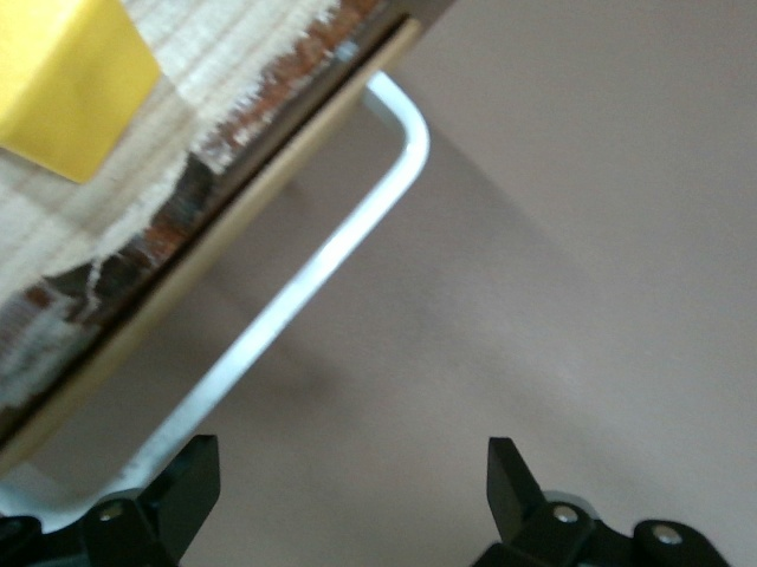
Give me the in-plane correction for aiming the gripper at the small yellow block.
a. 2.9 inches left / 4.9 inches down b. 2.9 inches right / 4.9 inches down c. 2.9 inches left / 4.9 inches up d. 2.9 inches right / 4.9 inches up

c

